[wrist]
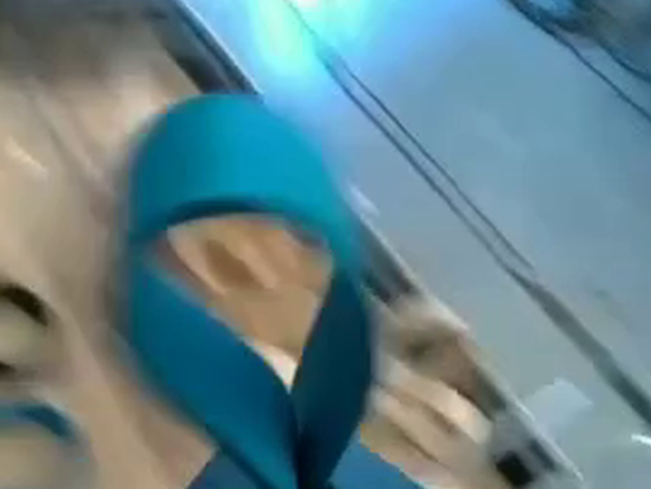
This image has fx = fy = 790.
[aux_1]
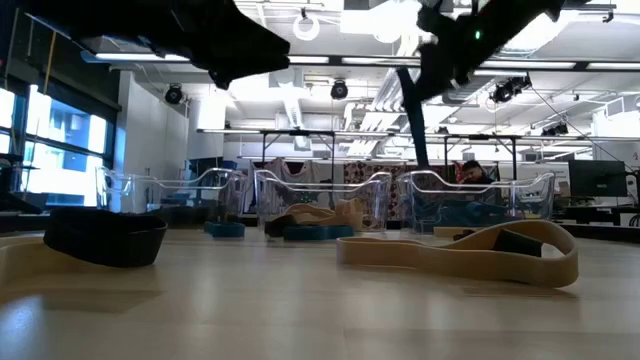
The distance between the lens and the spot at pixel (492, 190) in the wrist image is 220 cm.
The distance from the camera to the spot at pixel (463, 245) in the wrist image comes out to 198 cm.
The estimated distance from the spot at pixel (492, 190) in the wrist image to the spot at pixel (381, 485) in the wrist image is 216 cm.
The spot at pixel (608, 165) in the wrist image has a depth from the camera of 252 cm.
